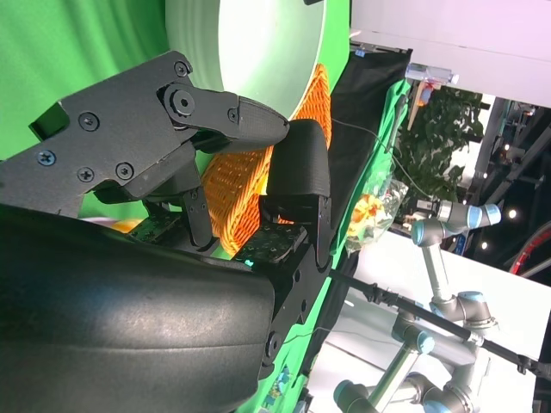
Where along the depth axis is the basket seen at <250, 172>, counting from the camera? Looks like 38 cm.
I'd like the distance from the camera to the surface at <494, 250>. 602 cm from the camera.
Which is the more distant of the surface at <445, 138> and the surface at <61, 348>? The surface at <445, 138>, I'd say.
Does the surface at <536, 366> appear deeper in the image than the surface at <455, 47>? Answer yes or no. No
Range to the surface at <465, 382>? 145 cm, roughly.
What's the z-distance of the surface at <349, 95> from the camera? Roughly 118 cm from the viewpoint.
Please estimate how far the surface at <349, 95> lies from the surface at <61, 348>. Close to 123 cm.
